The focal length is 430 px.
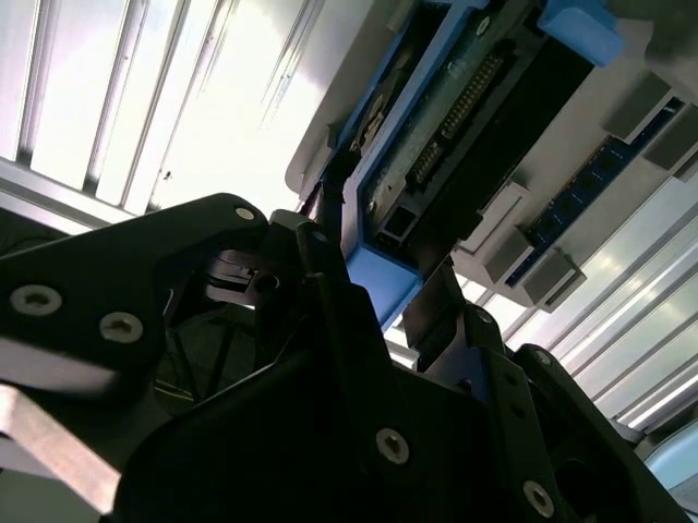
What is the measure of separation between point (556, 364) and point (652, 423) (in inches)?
15.62

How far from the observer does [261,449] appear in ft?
0.204

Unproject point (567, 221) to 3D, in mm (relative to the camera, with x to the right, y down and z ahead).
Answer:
(132, -23, 258)

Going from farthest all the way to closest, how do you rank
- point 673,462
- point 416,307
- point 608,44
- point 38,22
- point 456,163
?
point 673,462 > point 38,22 > point 416,307 > point 456,163 > point 608,44

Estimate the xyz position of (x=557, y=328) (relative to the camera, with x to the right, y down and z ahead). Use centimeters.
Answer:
(16.9, 5.5, 34.4)

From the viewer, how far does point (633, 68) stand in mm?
235

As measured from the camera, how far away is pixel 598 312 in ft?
1.100

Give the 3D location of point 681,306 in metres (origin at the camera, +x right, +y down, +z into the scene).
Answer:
(0.260, 0.037, 0.333)

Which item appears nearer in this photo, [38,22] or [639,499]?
[639,499]

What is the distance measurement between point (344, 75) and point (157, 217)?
0.183 m

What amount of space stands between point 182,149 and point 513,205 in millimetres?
208

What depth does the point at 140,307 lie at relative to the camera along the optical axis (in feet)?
0.219

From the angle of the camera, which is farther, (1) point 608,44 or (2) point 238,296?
(2) point 238,296

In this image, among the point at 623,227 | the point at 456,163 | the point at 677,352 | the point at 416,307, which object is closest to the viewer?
the point at 456,163

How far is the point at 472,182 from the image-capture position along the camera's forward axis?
0.108 m

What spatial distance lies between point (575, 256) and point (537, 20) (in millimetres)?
247

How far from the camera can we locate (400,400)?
0.071 meters

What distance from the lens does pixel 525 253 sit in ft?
0.891

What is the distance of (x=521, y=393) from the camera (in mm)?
89

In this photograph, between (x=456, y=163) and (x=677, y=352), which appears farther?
(x=677, y=352)

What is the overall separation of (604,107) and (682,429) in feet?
1.002

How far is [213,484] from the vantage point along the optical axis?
0.055 metres

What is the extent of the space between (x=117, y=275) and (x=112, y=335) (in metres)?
0.013
